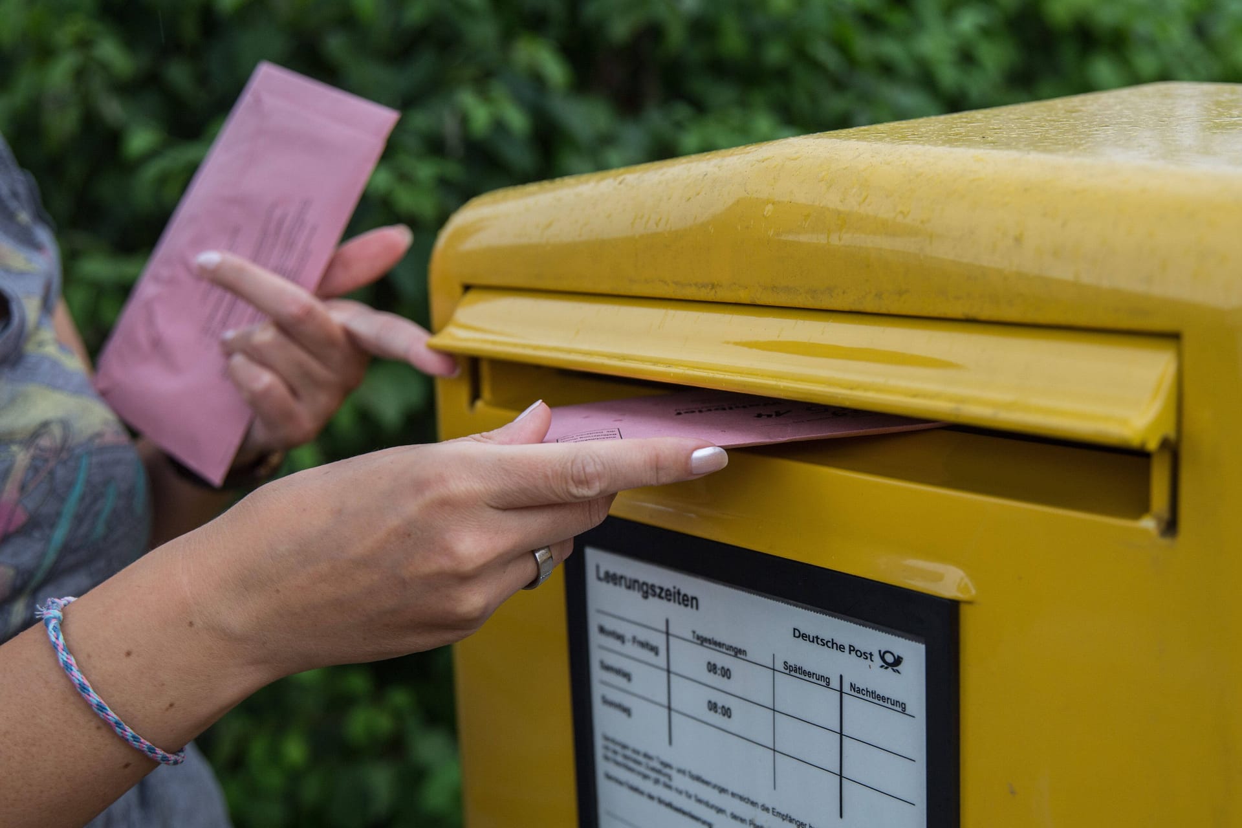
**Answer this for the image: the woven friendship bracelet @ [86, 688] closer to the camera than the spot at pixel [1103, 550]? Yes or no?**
no

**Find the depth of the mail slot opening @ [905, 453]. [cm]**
51.7cm

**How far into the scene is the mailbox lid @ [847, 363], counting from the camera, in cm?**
49.7cm

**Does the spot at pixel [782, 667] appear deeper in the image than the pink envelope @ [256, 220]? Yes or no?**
no

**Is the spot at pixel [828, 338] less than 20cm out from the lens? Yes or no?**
no

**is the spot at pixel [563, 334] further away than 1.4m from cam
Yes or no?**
no

